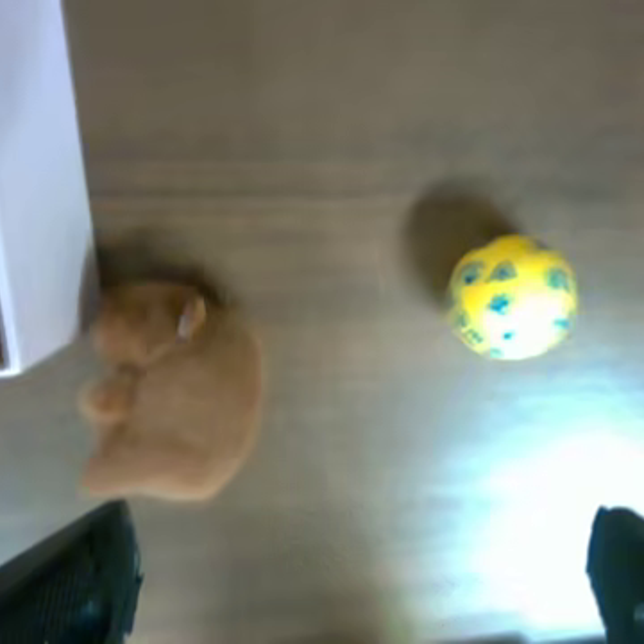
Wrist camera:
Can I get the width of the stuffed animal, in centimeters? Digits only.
8.1

